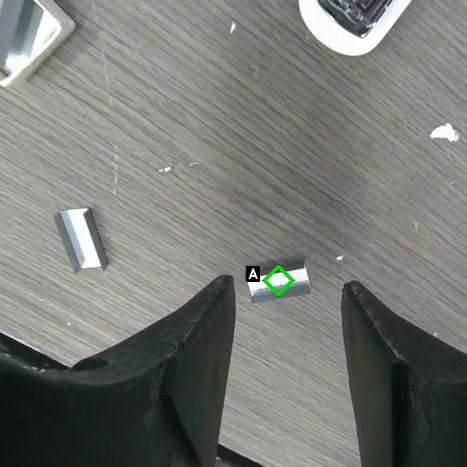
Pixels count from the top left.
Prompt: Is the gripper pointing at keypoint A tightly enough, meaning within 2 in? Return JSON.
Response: {"result": true}

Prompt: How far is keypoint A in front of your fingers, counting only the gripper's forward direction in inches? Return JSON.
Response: {"result_in": 0.7}

